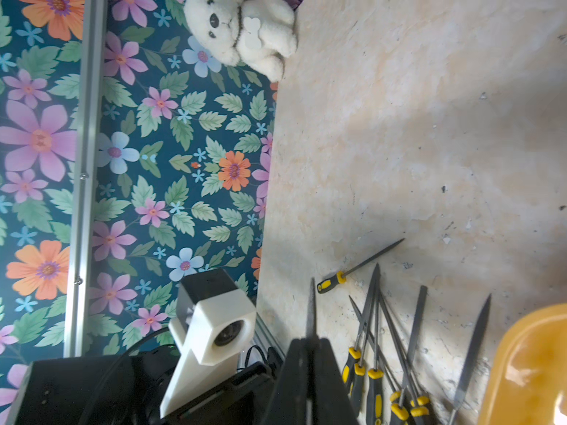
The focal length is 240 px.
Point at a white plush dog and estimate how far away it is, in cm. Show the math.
Location: (244, 31)
Opposite edges: (198, 41), (296, 41)
Size in pixels = 296 - 198 = 98 px
Actual size: about 20.4 cm
Distance from the camera = focal length * actual size / size in pixels = 240 * 20.4 / 98 = 50.0 cm
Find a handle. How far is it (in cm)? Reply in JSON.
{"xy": [373, 406], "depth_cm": 28.0}
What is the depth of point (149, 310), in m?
0.620
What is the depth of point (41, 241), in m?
0.502
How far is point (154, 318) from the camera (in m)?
0.628
